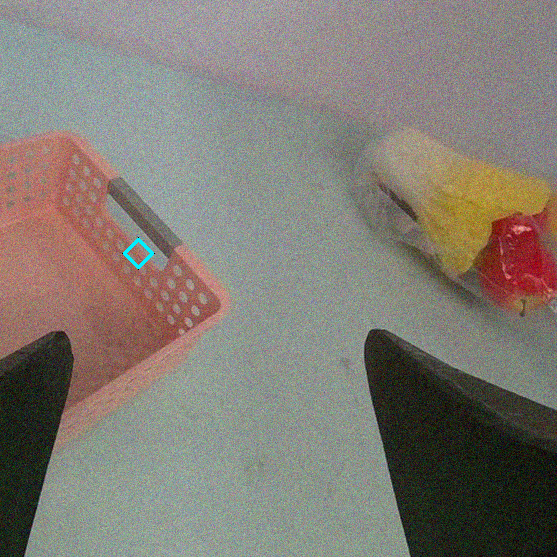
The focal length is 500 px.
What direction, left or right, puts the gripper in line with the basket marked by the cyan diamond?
left
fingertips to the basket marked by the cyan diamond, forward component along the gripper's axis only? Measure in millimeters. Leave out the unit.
188
